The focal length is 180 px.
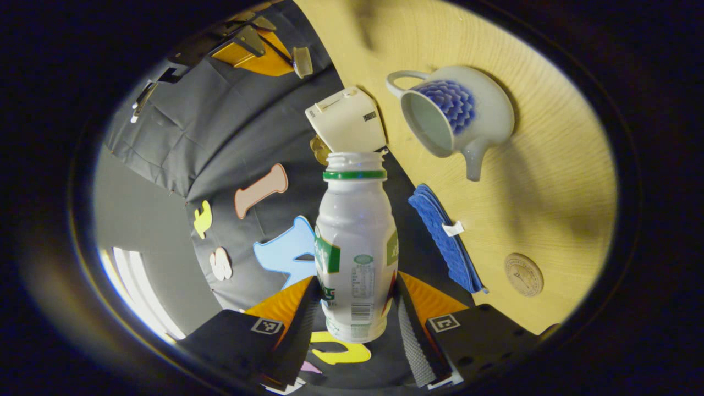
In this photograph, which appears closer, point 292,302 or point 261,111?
point 292,302

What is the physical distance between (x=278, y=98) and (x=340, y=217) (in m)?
0.674

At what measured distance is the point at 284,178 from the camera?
620mm

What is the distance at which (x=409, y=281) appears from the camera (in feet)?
0.366

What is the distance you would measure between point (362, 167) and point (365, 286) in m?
0.080

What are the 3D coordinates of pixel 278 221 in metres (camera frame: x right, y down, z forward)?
(-0.270, 0.087, 0.592)

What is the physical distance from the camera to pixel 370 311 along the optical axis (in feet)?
0.330

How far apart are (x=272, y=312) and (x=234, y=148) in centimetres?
75.0

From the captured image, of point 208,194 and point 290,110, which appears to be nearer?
point 290,110

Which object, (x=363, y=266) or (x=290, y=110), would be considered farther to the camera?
(x=290, y=110)

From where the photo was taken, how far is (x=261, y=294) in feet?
1.902

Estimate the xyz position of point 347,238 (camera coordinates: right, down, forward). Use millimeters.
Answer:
(-3, 23, 93)

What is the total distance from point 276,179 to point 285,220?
0.187 m

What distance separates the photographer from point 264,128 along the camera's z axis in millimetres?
554

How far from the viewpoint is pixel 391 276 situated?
4.22 inches

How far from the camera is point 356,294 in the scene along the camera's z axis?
9.8 cm

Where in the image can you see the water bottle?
(356, 247)

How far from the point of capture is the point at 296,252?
1.803 ft
